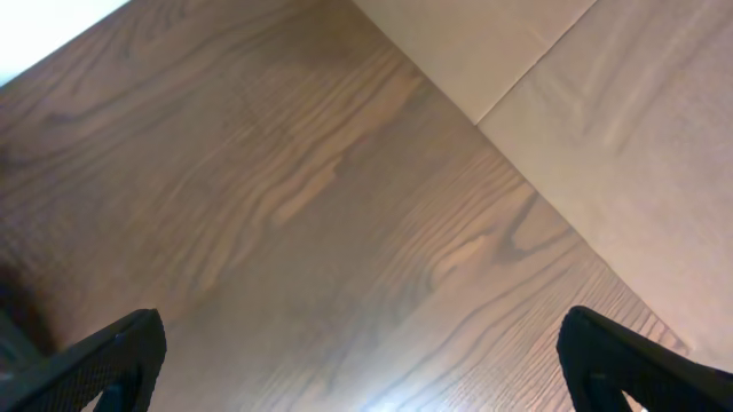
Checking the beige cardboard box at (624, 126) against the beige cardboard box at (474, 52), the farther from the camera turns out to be the beige cardboard box at (474, 52).
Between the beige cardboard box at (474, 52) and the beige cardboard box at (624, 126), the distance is 0.162 m.
